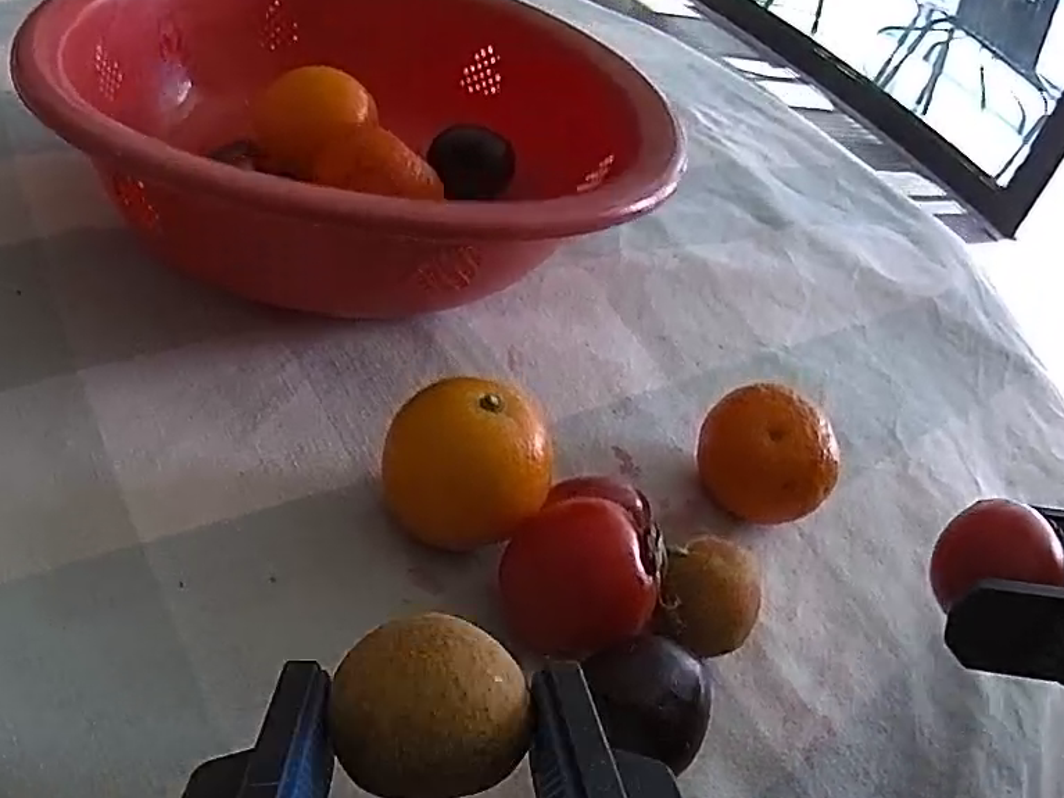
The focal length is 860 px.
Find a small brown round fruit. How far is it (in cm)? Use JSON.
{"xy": [427, 700], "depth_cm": 10.8}
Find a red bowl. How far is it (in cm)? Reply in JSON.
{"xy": [143, 61], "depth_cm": 25.5}
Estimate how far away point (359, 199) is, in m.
0.166
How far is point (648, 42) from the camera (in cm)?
47.4
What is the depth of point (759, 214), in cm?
34.1
